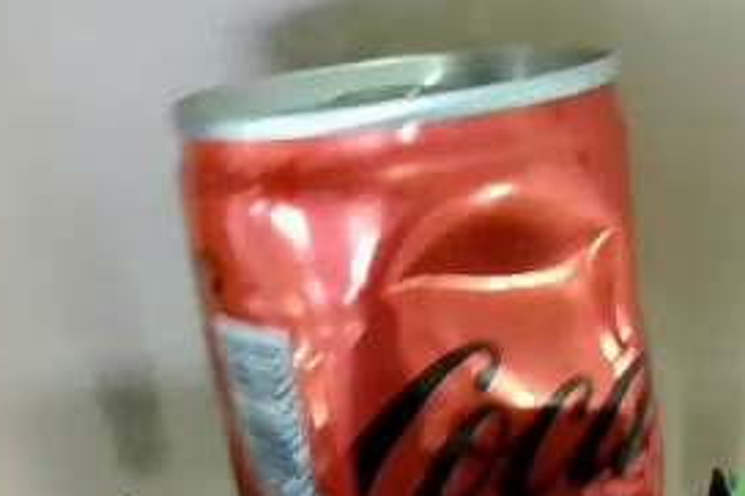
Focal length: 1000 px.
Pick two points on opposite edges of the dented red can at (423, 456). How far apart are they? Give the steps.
Actual size ≈ 4.8 cm
Opposite edges: (238, 479), (659, 429)
Apparent size = sqrt((659 - 238)^2 + (479 - 429)^2) = 424 px
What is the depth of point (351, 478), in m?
0.10
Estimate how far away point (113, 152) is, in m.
0.14
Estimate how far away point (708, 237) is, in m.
0.14
